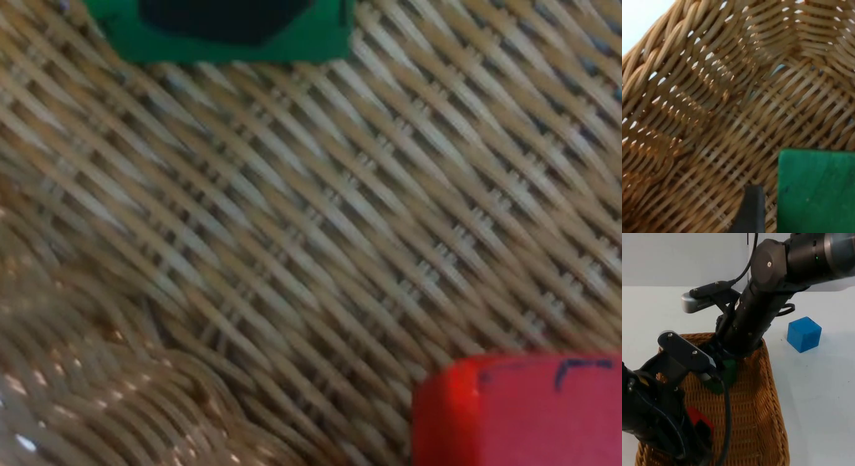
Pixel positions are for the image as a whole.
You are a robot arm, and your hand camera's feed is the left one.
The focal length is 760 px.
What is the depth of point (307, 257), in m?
0.16
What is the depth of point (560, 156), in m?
0.16
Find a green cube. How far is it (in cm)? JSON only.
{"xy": [222, 33], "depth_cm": 12.6}
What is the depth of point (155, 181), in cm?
16.6
